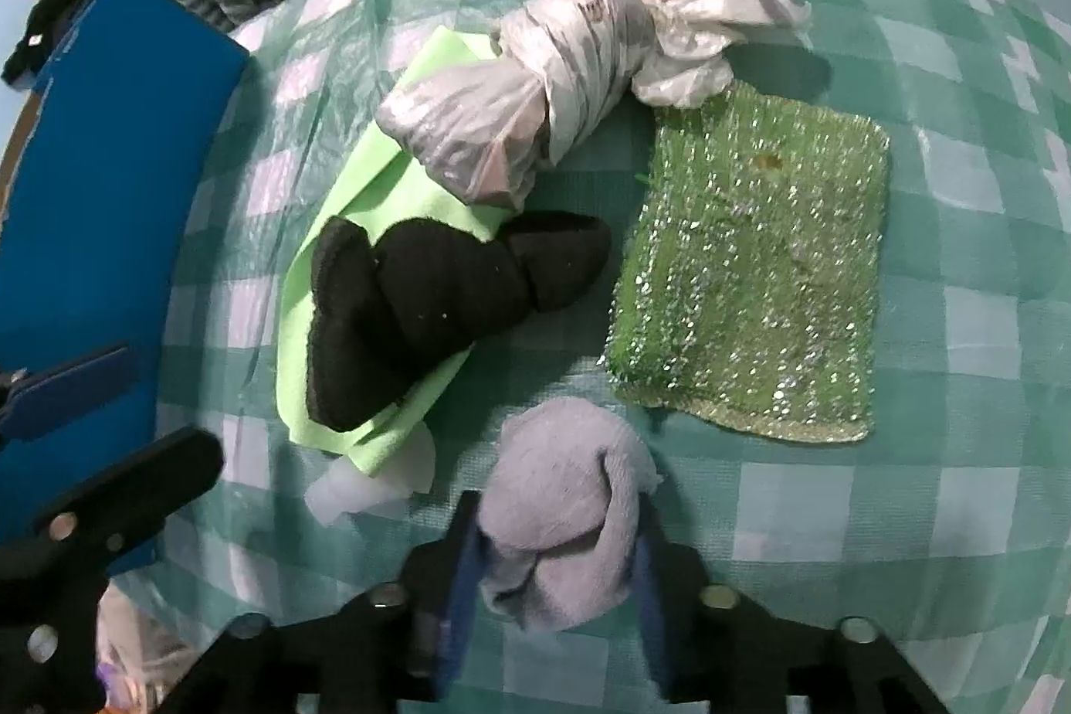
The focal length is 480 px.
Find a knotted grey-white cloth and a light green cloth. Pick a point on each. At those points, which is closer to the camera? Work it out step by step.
Knotted grey-white cloth: pixel (558, 507), depth ≈ 10.0 cm
Light green cloth: pixel (382, 185), depth ≈ 15.3 cm
Compare the depths: 10.0 < 15.3
Closer: knotted grey-white cloth
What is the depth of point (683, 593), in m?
0.081
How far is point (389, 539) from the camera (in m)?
0.153
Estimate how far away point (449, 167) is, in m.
0.102
